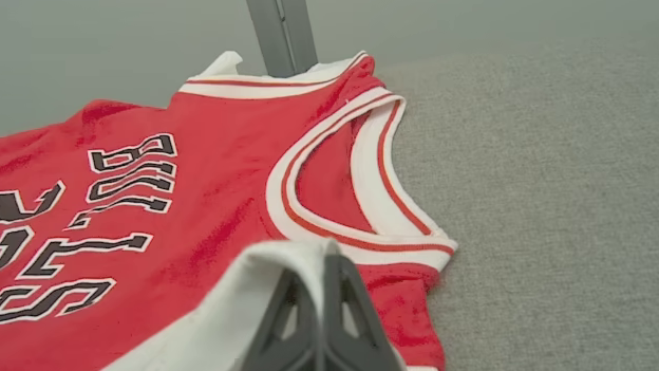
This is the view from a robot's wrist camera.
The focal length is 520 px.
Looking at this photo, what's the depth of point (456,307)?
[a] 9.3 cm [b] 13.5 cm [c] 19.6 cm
[c]
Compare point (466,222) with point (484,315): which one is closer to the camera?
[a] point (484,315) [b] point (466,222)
[a]
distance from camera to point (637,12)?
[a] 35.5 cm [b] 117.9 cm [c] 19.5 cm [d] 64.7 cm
[d]
